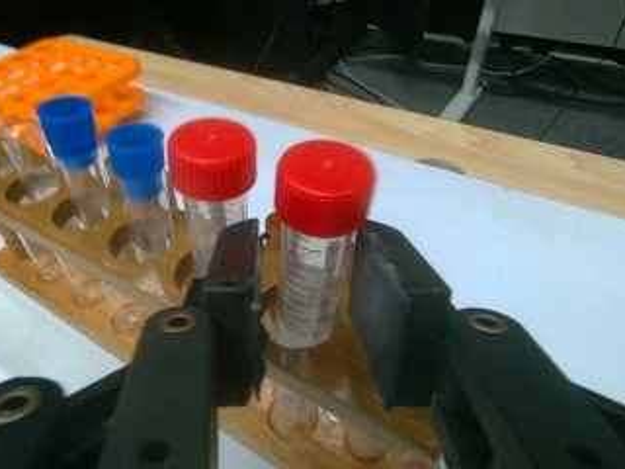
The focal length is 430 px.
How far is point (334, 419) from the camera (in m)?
0.165
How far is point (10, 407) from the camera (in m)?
0.056
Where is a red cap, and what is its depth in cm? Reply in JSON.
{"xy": [325, 188], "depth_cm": 6.9}
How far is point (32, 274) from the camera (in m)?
0.230
